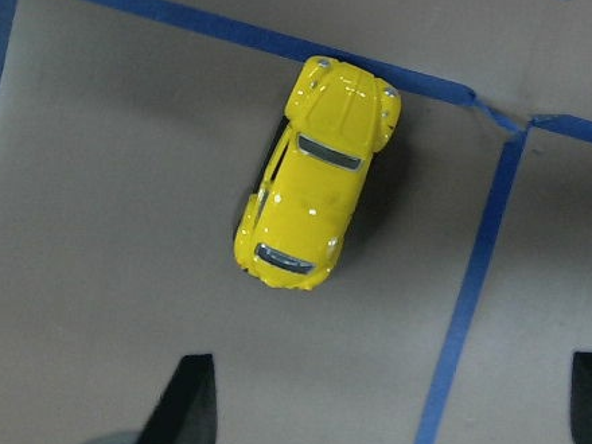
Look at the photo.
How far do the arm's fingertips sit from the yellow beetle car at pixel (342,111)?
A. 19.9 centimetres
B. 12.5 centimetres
B
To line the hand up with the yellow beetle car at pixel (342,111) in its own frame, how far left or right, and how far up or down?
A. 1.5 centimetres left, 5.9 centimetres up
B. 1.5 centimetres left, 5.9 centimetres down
A
